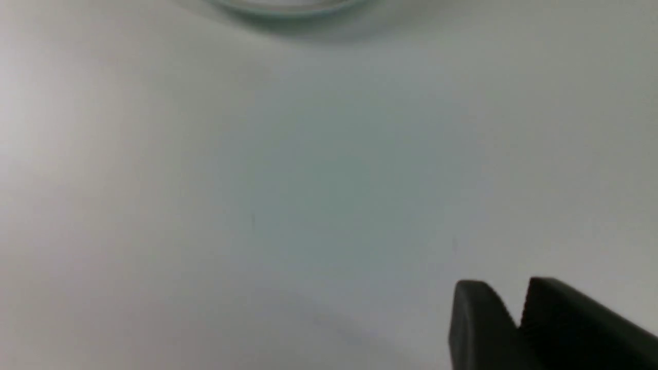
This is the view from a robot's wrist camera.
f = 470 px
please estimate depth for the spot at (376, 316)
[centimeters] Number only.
25.0
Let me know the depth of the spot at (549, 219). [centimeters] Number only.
26.4
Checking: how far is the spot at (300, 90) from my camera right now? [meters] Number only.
0.274
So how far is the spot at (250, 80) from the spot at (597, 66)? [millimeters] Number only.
209
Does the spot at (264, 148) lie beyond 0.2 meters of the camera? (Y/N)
Y.
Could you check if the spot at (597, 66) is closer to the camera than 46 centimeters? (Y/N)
Y.
